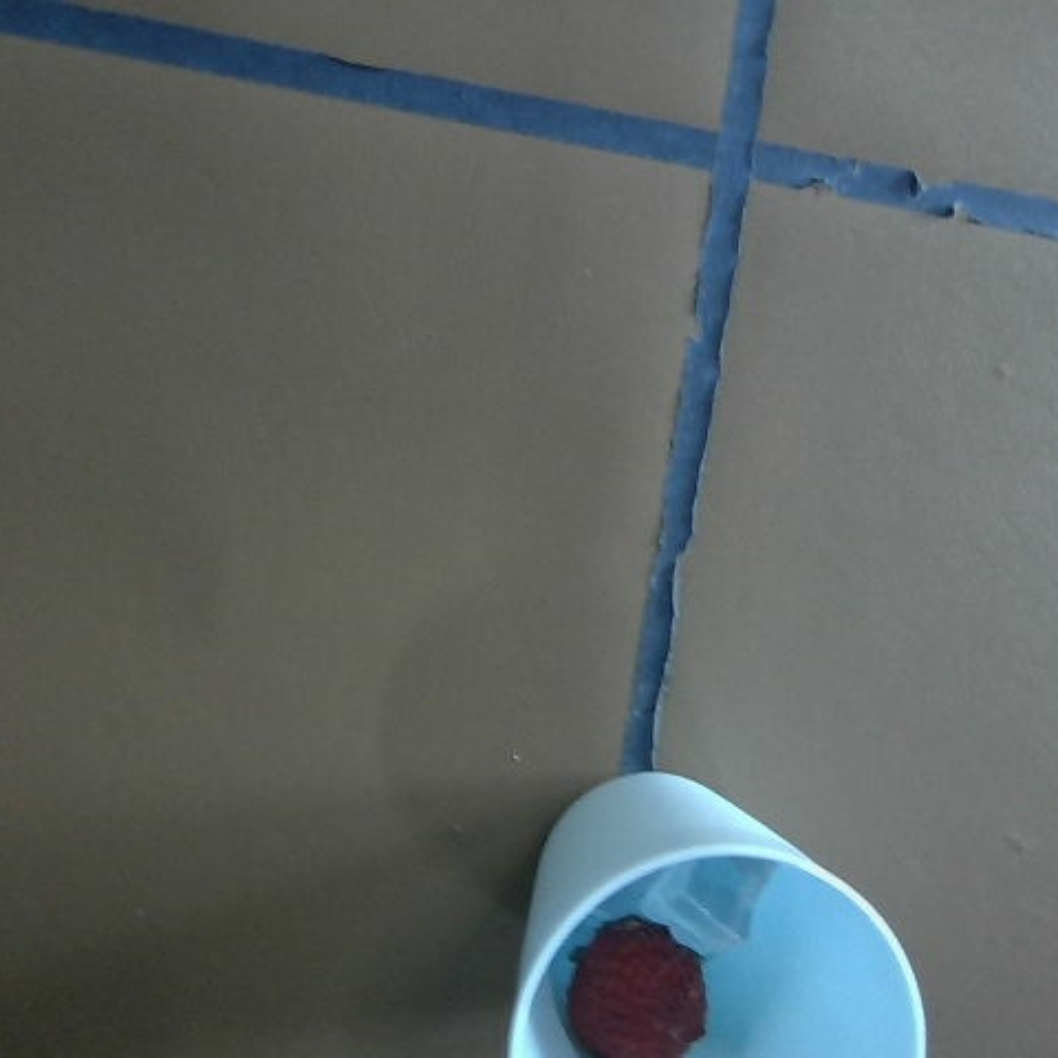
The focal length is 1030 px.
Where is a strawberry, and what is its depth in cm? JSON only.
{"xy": [638, 990], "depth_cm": 23.8}
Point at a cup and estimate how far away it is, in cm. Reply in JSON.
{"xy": [730, 973], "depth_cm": 24.9}
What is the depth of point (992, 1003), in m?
0.278
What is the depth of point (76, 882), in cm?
25.4
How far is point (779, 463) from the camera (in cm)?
26.5
